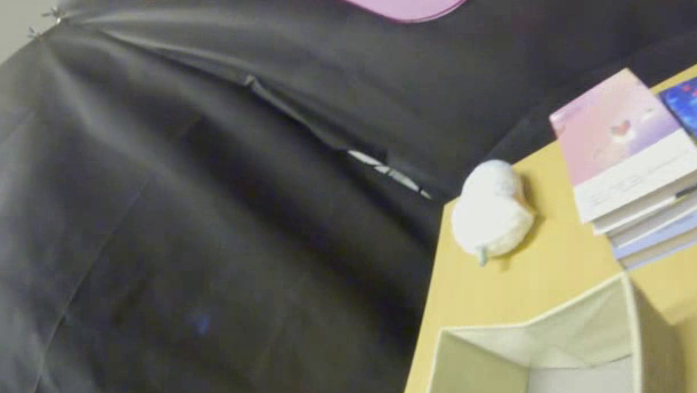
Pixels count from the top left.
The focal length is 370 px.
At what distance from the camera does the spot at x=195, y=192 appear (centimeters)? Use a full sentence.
In camera coordinates, the spot at x=195, y=192 has a depth of 71.1 cm.
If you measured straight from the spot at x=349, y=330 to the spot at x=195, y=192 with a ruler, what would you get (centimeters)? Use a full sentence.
The straight-line distance between the spot at x=349, y=330 and the spot at x=195, y=192 is 44.2 cm.
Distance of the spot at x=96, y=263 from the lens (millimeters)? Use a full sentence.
The spot at x=96, y=263 lies at roughly 573 mm from the camera.
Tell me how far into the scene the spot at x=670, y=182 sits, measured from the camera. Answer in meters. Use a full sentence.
In camera coordinates, the spot at x=670, y=182 has a depth of 0.267 m.
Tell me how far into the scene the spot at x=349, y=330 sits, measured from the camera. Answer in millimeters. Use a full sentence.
The z-distance from the camera to the spot at x=349, y=330 is 684 mm.
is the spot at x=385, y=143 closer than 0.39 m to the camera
No
